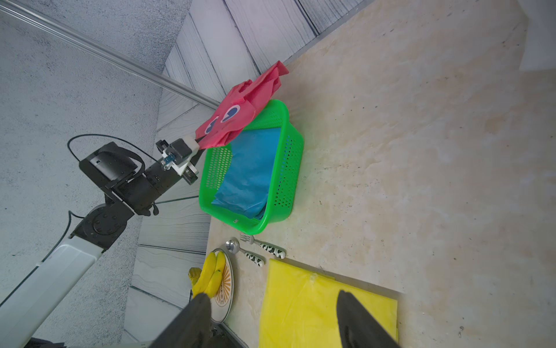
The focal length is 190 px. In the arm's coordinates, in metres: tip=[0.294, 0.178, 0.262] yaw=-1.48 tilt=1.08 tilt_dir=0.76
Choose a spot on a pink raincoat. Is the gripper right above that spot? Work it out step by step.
Pink raincoat: pixel (237, 116)
Where the gripper would land: (422, 267)
Offset right in the image ~ -0.230 m
Offset up in the image ~ 0.256 m
Image right, in the arm's axes = (cos(yaw), sin(yaw)) = (cos(-1.48), sin(-1.48)) = (0.091, -0.996)
Image up, in the arm's axes = (-sin(yaw), cos(yaw)) = (0.996, 0.091)
Move = offset right * image right + offset up * image up = -0.230 * (0.091, -0.996) + 0.256 * (0.996, 0.091) = (0.234, 0.252) m
Goal = tip + move = (0.294, 0.178) + (0.234, 0.252) = (0.528, 0.430) m
Length of the move = sqrt(0.234**2 + 0.252**2) = 0.344 m
Lined up (within 0.02 m)? 0.344 >= 0.02, so no
